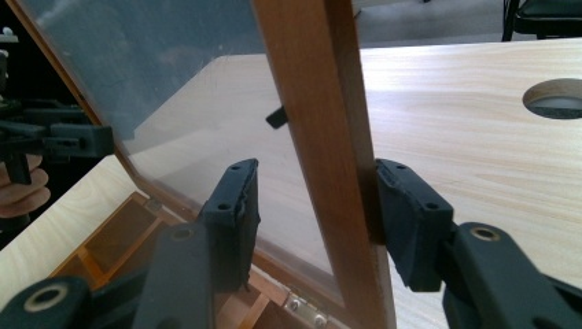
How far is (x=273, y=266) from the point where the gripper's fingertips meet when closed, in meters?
0.070

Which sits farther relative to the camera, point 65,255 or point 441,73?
point 65,255

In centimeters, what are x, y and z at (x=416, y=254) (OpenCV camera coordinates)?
(3.0, 2.1, 7.1)

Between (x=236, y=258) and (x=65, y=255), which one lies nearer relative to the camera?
(x=236, y=258)

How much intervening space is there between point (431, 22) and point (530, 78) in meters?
1.639

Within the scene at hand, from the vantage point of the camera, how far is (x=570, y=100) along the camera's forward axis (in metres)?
0.229

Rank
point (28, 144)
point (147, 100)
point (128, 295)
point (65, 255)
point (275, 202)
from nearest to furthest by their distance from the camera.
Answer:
1. point (128, 295)
2. point (275, 202)
3. point (147, 100)
4. point (28, 144)
5. point (65, 255)

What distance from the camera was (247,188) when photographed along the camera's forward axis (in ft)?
0.268

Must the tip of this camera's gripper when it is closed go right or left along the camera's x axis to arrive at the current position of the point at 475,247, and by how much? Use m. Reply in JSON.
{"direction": "right", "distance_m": 0.029}

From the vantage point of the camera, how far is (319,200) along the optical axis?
0.082 metres

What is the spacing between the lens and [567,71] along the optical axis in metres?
0.247

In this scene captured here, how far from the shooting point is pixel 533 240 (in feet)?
0.578

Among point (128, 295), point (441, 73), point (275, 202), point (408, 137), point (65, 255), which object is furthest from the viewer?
point (65, 255)

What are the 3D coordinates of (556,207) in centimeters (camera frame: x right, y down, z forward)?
(16.4, 2.7, 18.3)

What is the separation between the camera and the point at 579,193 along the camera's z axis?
0.601 feet

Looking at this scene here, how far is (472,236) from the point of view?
0.065 metres

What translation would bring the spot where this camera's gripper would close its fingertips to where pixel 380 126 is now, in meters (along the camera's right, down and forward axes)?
(0.079, -0.043, 0.177)

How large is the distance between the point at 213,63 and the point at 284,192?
4.4 cm

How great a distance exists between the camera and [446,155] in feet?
0.783

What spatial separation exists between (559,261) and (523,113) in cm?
12.5

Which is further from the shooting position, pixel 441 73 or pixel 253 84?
pixel 441 73

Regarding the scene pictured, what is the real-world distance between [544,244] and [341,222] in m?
0.166

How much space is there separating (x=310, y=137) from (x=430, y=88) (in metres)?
0.274

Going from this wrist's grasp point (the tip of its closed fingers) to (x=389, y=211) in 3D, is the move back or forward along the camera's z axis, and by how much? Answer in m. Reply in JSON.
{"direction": "back", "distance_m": 0.030}

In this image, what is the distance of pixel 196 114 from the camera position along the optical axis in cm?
11.8

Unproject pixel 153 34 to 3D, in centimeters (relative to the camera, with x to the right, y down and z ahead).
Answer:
(-5.0, -4.7, 10.7)

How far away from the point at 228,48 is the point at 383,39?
1.855 meters
